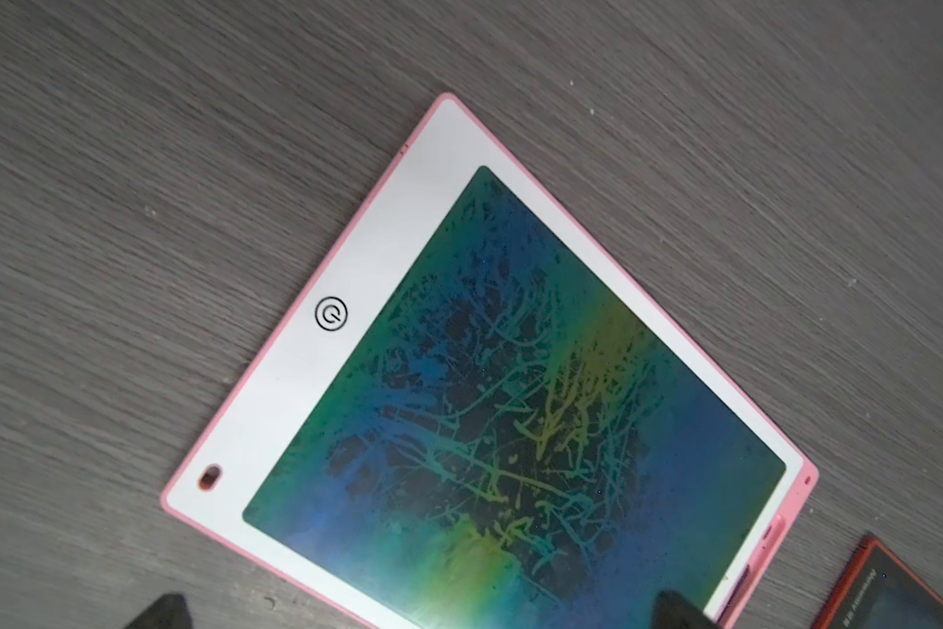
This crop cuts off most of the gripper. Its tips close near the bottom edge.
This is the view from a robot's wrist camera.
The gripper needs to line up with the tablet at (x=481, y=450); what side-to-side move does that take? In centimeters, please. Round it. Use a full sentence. The side offset from the fingertips to the tablet at (x=481, y=450) works out to 3 cm to the right.
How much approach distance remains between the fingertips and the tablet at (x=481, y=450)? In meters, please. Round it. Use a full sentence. For the fingertips to be even with the tablet at (x=481, y=450), the arm must advance 0.11 m.
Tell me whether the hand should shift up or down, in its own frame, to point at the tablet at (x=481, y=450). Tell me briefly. It's down in the gripper's frame.
